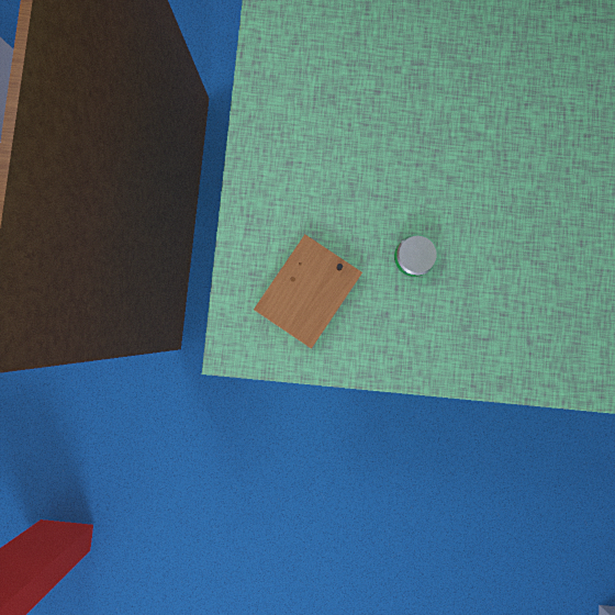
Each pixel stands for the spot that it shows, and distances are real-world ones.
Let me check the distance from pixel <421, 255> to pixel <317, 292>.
22.6 cm.
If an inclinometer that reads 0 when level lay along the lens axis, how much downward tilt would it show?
86 degrees.
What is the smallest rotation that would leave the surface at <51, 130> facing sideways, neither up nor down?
0 degrees.
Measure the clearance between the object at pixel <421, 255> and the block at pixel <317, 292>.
7.6 cm.
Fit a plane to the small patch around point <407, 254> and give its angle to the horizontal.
0 degrees.
